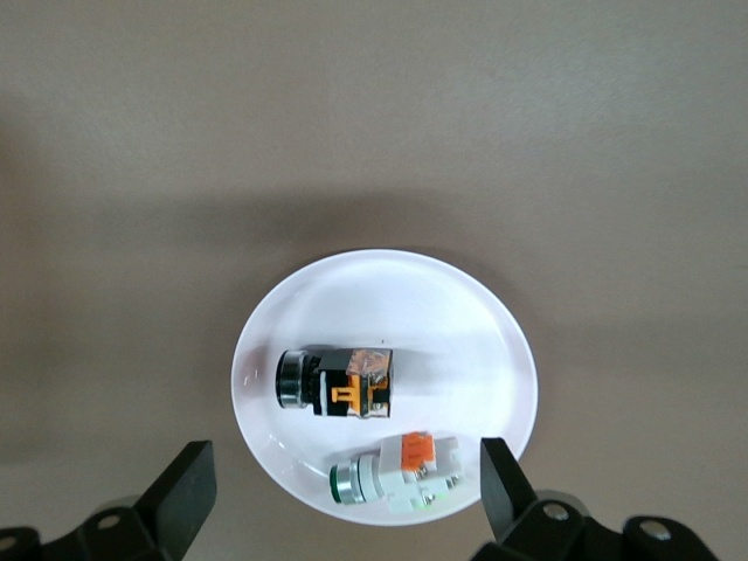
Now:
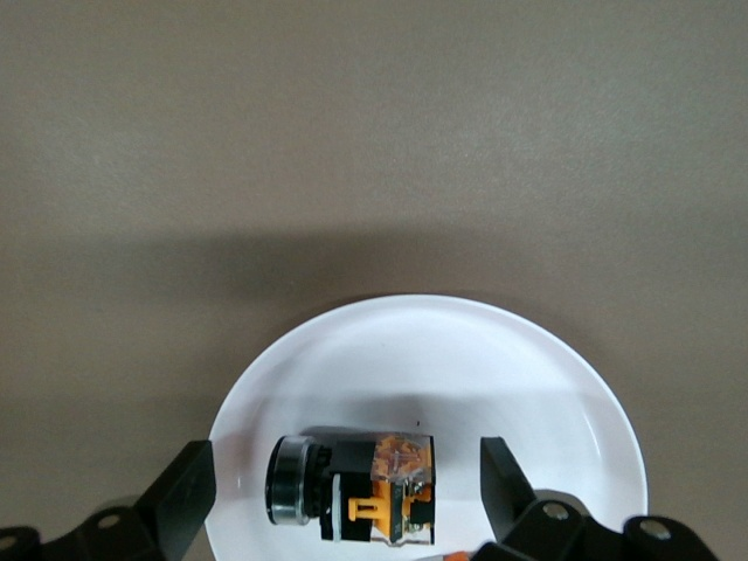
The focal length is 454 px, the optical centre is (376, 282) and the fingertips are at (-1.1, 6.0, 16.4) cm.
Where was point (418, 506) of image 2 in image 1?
[379, 392]
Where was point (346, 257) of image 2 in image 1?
[329, 221]
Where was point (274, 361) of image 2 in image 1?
[278, 298]
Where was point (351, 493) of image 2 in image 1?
[333, 384]
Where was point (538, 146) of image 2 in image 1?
[486, 127]
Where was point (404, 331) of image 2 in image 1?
[373, 276]
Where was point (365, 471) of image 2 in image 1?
[342, 369]
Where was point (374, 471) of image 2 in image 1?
[349, 369]
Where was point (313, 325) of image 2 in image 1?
[305, 271]
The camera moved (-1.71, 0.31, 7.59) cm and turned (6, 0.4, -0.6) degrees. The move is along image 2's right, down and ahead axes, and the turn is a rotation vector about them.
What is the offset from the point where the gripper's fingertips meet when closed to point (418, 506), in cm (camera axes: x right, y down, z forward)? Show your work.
Same point in image 1: (379, 392)
Lens distortion: small
Corrected for the turn = (379, 392) rotated by (-6, -0.4, 0.6) degrees = (374, 444)
Shift in y = 444 - 506 = -62 px
Pixels from centre = 444 - 282 = 162 px
Depth = (focal length * move down - pixels from centre * move ahead) / shift = (454 * 0.31 - 162 * 7.59) / (-62) = (140.74 - 1229.58) / (-62) = -1088.84 / (-62) = 17.6 cm
Right of the camera = (x - centre x) * depth / focal length = (418 - 376) * 17.6 / 454 = 1.6 cm
Down from the camera = (y - centre y) * depth / focal length = (506 - 282) * 17.6 / 454 = 8.7 cm
Offset = (right, down, depth) - fingertips = (1.6, 8.7, 17.6) - (-1.1, 6.0, 16.4) = (2.7, 2.7, 1.2) cm
Would closing now pinch that exact spot? no
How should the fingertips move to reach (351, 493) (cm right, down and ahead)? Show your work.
Same point in image 1: (333, 384)
Lens distortion: small
Corrected for the turn = (333, 384) rotated by (-6, -0.4, 0.6) degrees = (327, 435)
Shift in y = 435 - 493 = -58 px
Pixels from centre = 435 - 282 = 153 px
Depth = (focal length * move down - pixels from centre * move ahead) / shift = (454 * 0.31 - 153 * 7.59) / (-58) = (140.74 - 1161.27) / (-58) = -1020.53 / (-58) = 17.6 cm
Right of the camera = (x - centre x) * depth / focal length = (351 - 376) * 17.6 / 454 = -1.0 cm
Down from the camera = (y - centre y) * depth / focal length = (493 - 282) * 17.6 / 454 = 8.2 cm
Offset = (right, down, depth) - fingertips = (-1.0, 8.2, 17.6) - (-1.1, 6.0, 16.4) = (0.1, 2.2, 1.2) cm
Would closing now pinch that exact spot? no
